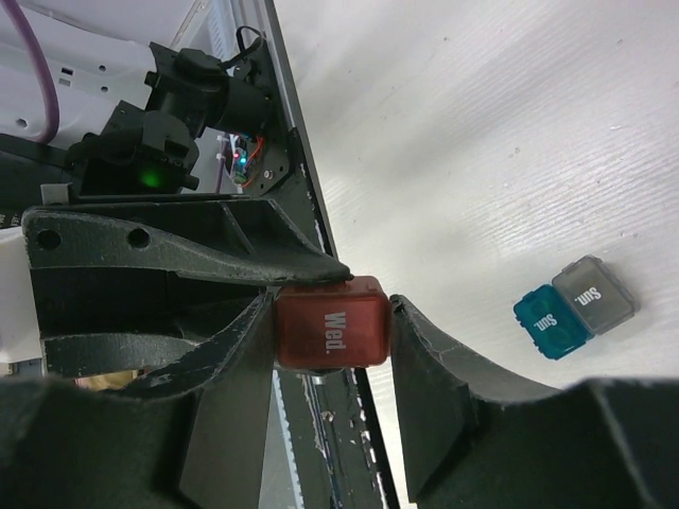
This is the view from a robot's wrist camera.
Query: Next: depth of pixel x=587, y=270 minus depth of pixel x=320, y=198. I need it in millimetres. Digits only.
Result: -205
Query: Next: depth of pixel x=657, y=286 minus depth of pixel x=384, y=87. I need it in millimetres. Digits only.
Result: -148
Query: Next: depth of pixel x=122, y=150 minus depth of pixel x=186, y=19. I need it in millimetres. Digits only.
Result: -419
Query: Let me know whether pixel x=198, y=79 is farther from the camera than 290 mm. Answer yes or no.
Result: Yes
